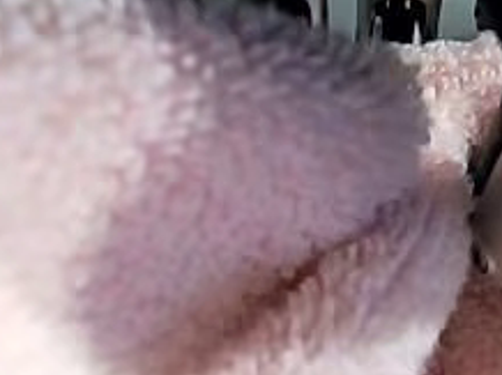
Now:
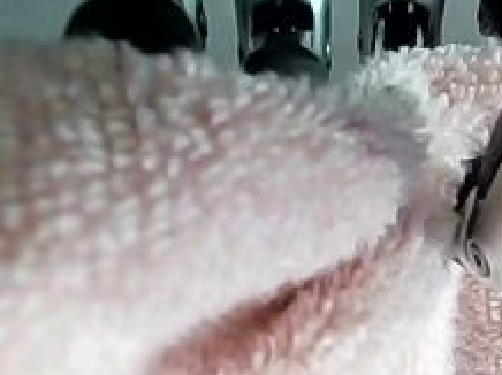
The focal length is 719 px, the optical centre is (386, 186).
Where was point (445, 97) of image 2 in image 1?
moved
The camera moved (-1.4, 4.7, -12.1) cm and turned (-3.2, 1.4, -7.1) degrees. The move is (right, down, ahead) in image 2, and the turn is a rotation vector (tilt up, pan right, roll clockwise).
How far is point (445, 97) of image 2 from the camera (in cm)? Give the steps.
In image 1: it moved, so can't triangulate
Depth by eye ≈ 11.7 cm
